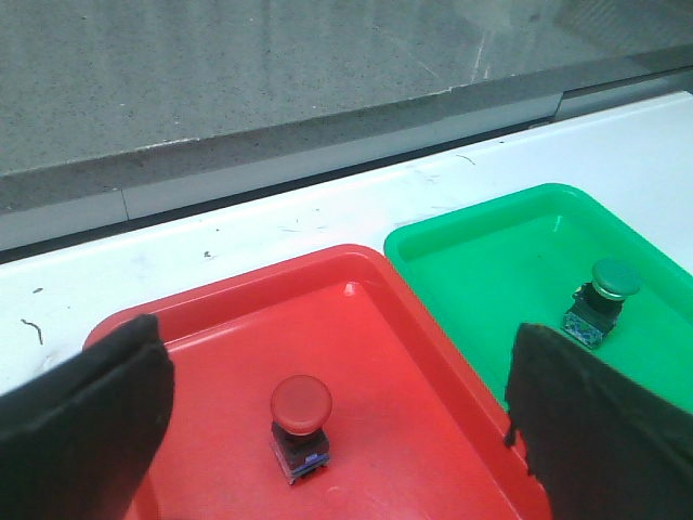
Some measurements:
Input: Depth reading at the spot at pixel column 339, row 327 (cm)? No need to be exact. Number only.
Output: 46
Input: Depth reading at the spot at pixel column 545, row 41 (cm)? No need to be exact. Number only.
Output: 74
Input: Depth reading at the spot at pixel column 338, row 121 (cm)? No need to be exact. Number only.
Output: 56
